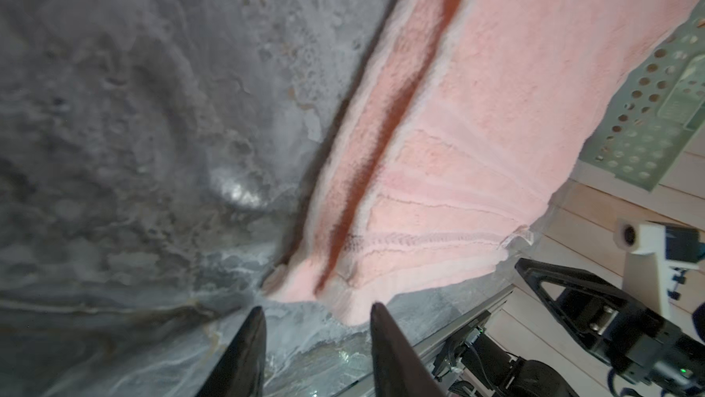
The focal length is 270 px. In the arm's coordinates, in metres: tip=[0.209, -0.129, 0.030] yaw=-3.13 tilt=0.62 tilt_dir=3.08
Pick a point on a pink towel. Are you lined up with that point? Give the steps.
Pink towel: at (532, 11)
Spot straight below the gripper: (295, 291)
Gap right in the image ~ 0.116 m
Gap up in the image ~ 0.090 m
Image right, in the arm's axes = (cos(yaw), sin(yaw)) = (cos(-3.13), sin(-3.13)) = (-1.000, -0.012)
Image up, in the arm's axes = (-sin(yaw), cos(yaw)) = (0.012, -1.000)
Move = gap right * image right + gap up * image up = 0.116 * (-1.000, -0.012) + 0.090 * (0.012, -1.000) = (-0.115, -0.091) m
New position = tip + move = (0.209, -0.129) + (-0.115, -0.091) = (0.094, -0.220) m
Length of the move = sqrt((-0.115)**2 + (-0.091)**2) = 0.147 m
Lined up (within 0.02 m)? 0.147 >= 0.02, so no
